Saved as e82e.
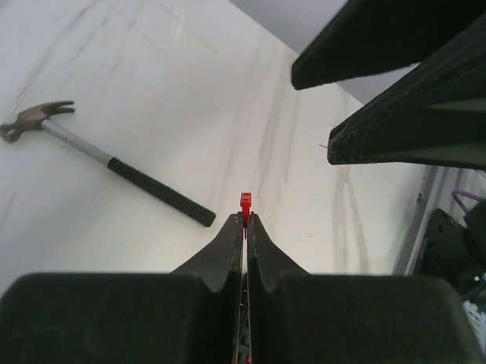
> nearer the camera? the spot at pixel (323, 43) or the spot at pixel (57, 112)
The spot at pixel (323, 43), it seems.
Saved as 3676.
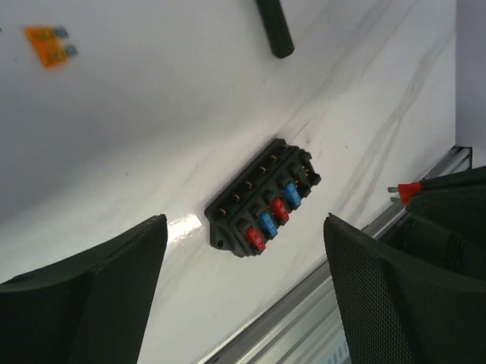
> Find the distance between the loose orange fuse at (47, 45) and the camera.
15.6 cm.
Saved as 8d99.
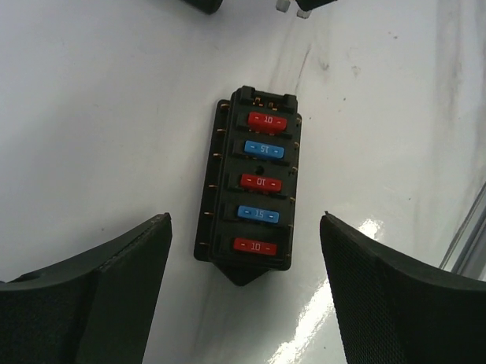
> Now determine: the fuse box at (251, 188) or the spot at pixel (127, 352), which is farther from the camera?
The fuse box at (251, 188).
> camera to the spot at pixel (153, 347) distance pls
About 15.3 cm from the camera.
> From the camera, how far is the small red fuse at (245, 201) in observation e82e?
15.0 cm or so.
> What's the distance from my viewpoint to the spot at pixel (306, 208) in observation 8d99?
It's about 18.3 cm away.
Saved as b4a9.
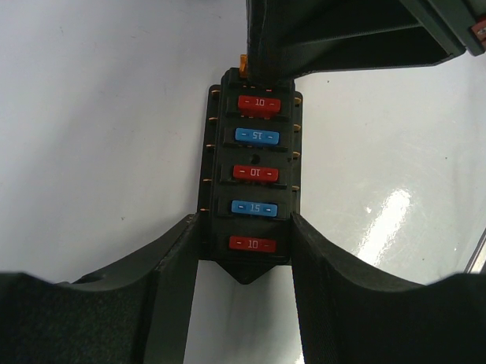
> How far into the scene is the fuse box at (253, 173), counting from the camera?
Roughly 13.8 cm.
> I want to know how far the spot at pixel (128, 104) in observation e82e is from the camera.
That's 41.5 cm.
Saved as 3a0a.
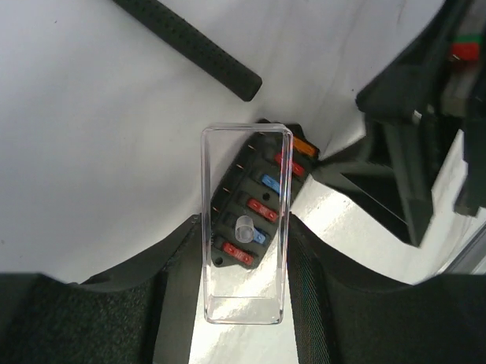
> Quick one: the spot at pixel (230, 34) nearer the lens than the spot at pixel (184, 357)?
No
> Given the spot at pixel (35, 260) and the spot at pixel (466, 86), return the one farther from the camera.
Looks like the spot at pixel (35, 260).
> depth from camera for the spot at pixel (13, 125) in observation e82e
Depth: 32.6 cm.
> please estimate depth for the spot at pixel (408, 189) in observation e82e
About 52.5 cm from the camera.
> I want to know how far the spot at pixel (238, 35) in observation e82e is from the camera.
59.9 cm.
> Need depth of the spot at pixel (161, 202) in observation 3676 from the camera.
Depth: 20.7 cm.
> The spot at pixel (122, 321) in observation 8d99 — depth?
That's 9.5 cm.
